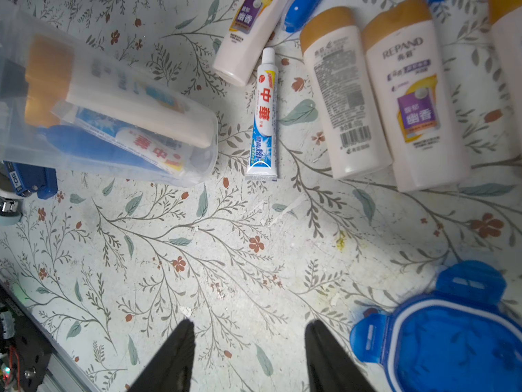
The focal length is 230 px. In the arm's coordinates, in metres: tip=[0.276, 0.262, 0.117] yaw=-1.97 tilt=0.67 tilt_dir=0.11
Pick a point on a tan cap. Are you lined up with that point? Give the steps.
Tan cap: at (399, 17)
Where the gripper would land if lowered straight down: (300, 279)
Error right in the image: about 0.076 m
Error up in the image: about 0.173 m
Image right, in the arm's axes = (cos(yaw), sin(yaw)) = (cos(-1.97), sin(-1.97)) = (-0.389, -0.921)
Image up, in the arm's axes = (-sin(yaw), cos(yaw)) = (0.921, -0.389)
Move = error right * image right + error up * image up = 0.076 * (-0.389, -0.921) + 0.173 * (0.921, -0.389) = (0.130, -0.137) m
Target = tip + move = (0.276, 0.262) + (0.130, -0.137) = (0.406, 0.125) m
Length of the move = sqrt(0.130^2 + (-0.137)^2) = 0.189 m
Lined up (within 0.02 m)? 0.189 >= 0.02, so no
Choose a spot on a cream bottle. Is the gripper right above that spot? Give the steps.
Cream bottle: at (330, 40)
Where the gripper would land if lowered straight down: (300, 279)
Error right in the image: about 0.031 m
Error up in the image: about 0.171 m
Image right, in the arm's axes = (cos(yaw), sin(yaw)) = (cos(-1.97), sin(-1.97)) = (-0.389, -0.921)
Image up, in the arm's axes = (-sin(yaw), cos(yaw)) = (0.921, -0.389)
Move = error right * image right + error up * image up = 0.031 * (-0.389, -0.921) + 0.171 * (0.921, -0.389) = (0.145, -0.095) m
Target = tip + move = (0.276, 0.262) + (0.145, -0.095) = (0.421, 0.167) m
Length of the move = sqrt(0.145^2 + (-0.095)^2) = 0.173 m
Lined up (within 0.02 m)? 0.173 >= 0.02, so no
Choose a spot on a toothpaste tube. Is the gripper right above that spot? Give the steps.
Toothpaste tube: at (262, 170)
Where the gripper would land if lowered straight down: (300, 279)
Error right in the image: about -0.030 m
Error up in the image: about 0.087 m
Image right, in the arm's axes = (cos(yaw), sin(yaw)) = (cos(-1.97), sin(-1.97)) = (-0.389, -0.921)
Image up, in the arm's axes = (-sin(yaw), cos(yaw)) = (0.921, -0.389)
Move = error right * image right + error up * image up = -0.030 * (-0.389, -0.921) + 0.087 * (0.921, -0.389) = (0.092, -0.006) m
Target = tip + move = (0.276, 0.262) + (0.092, -0.006) = (0.368, 0.256) m
Length of the move = sqrt(0.092^2 + (-0.006)^2) = 0.092 m
Lined up (within 0.02 m)? 0.092 >= 0.02, so no
